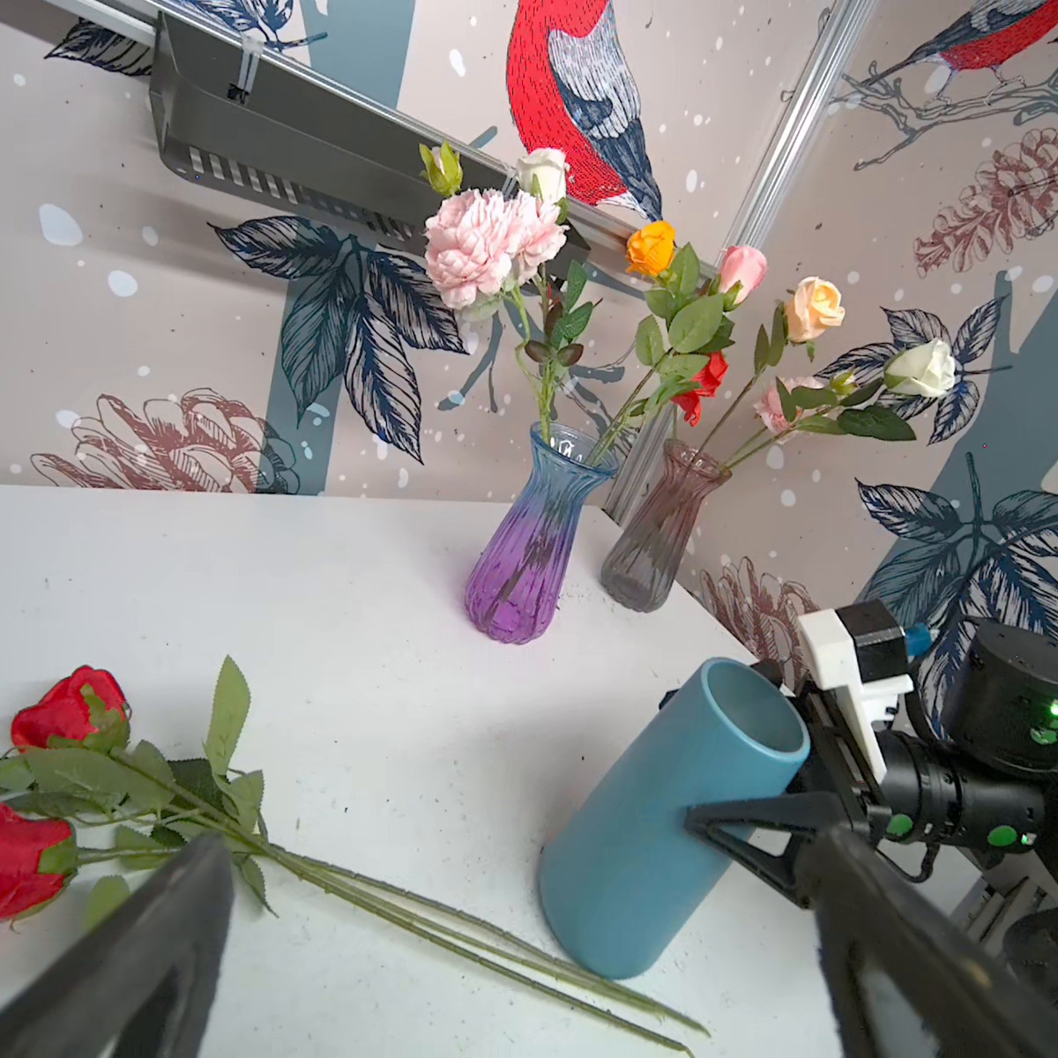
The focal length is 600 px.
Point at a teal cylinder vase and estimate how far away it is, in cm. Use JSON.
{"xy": [629, 872], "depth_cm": 37.4}
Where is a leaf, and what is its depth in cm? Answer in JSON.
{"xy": [912, 512], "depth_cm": 76.1}
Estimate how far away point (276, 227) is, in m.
0.625
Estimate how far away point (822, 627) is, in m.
0.322
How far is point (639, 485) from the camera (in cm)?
111.4
